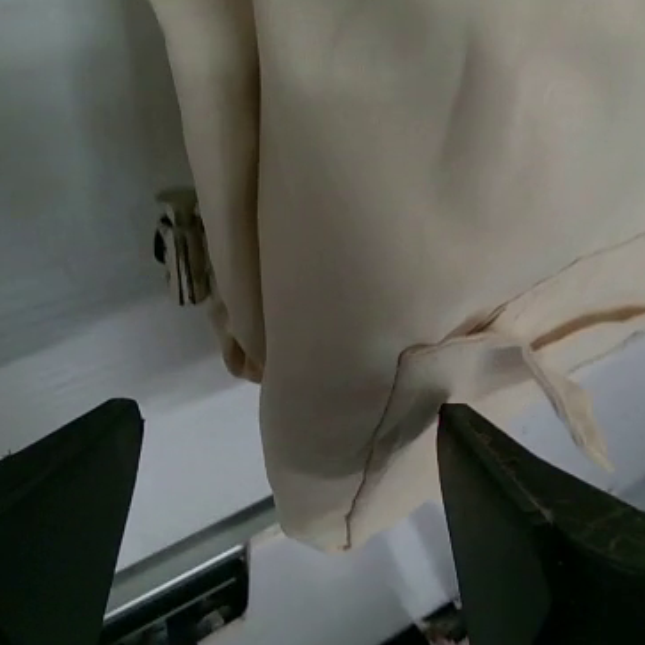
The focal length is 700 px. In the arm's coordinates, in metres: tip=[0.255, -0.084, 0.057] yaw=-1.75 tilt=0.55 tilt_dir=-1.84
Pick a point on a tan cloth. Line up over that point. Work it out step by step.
Tan cloth: at (491, 137)
Going straight down, the gripper lands at: (284, 417)
Error right in the picture ≈ 0.040 m
Error up in the picture ≈ 0.057 m
Picture right, in the arm's axes = (cos(yaw), sin(yaw)) = (cos(-1.75), sin(-1.75)) = (-0.178, -0.984)
Picture up, in the arm's axes = (-sin(yaw), cos(yaw)) = (0.984, -0.178)
Move = error right × picture right + error up × picture up = 0.040 × (-0.178, -0.984) + 0.057 × (0.984, -0.178) = (0.049, -0.050) m
Goal = tip + move = (0.255, -0.084) + (0.049, -0.050) = (0.304, -0.134) m
Length of the move = √(0.049² + (-0.050)²) = 0.070 m
Lined up before the move (within 0.02 m)? 0.070 ≥ 0.02, so no
